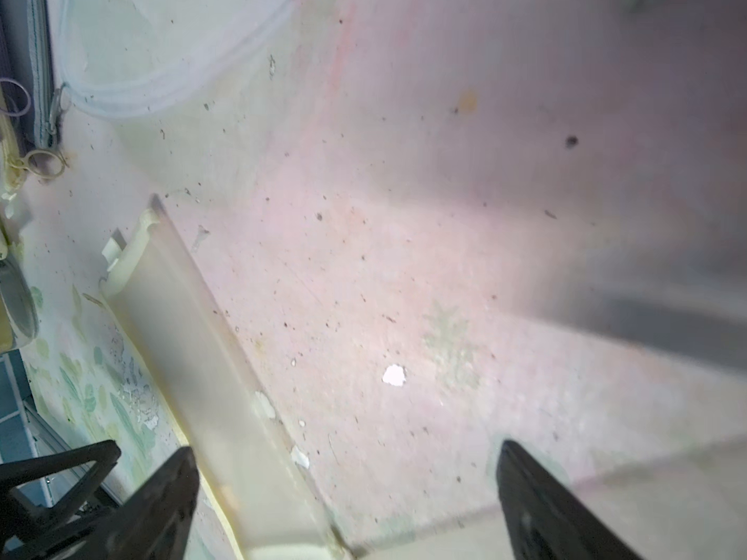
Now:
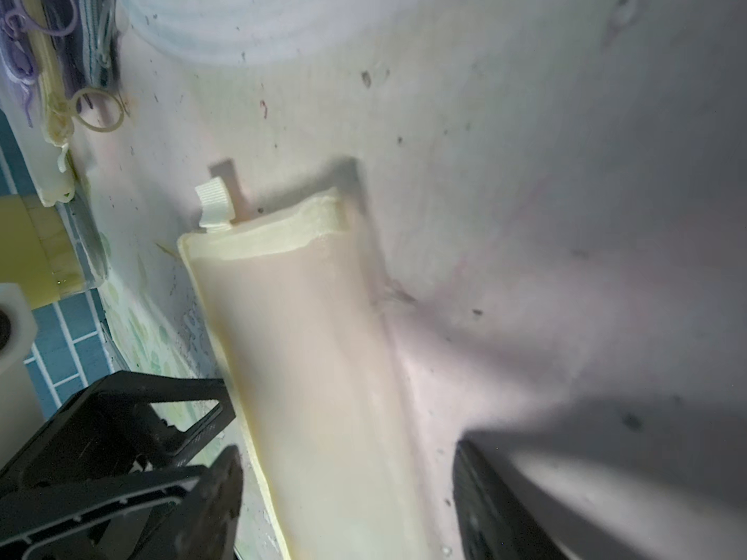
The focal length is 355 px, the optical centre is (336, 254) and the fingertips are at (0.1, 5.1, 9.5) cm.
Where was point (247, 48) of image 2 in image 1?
[150, 104]
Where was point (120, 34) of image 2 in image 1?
[63, 111]
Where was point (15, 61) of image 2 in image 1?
out of view
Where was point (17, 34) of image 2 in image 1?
out of view
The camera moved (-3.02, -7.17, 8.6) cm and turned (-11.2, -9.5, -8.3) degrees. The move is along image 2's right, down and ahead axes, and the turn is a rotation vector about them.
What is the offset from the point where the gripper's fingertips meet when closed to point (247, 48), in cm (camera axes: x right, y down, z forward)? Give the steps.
Same point in image 1: (150, 104)
Lens distortion: small, but non-square pixels can throw off triangulation
Depth by eye ≈ 10.7 cm
Right of the camera ≈ -2.7 cm
Down from the camera ≈ -5.8 cm
From the fingertips = (right, down, depth) − fingertips = (-2.7, -5.8, 10.7) − (0.1, 5.1, 9.5) = (-2.8, -10.9, 1.2) cm
Between the fingers? no
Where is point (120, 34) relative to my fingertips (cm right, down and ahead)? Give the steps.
Same point in image 1: (63, 111)
Lens distortion: small
Corrected for the turn = (63, 111) rotated by (11.2, 9.5, 8.3) degrees = (151, 8)
Disparity in x = 151 − 120 = 31 px
Pixels from centre = 151 − 336 = -185 px
Depth = (focal length × move right − pixels from centre × move ahead) ÷ disparity = (355 × (-3.02) − (-185) × 8.6) ÷ 31 = (-1072.1 − (-1591)) ÷ 31 = 518.9 ÷ 31 = 16.7 cm
Right of the camera ≈ -10.2 cm
Down from the camera ≈ -9.7 cm
From the fingertips = (right, down, depth) − fingertips = (-10.2, -9.7, 16.7) − (0.1, 5.1, 9.5) = (-10.3, -14.8, 7.2) cm
Between the fingers? no
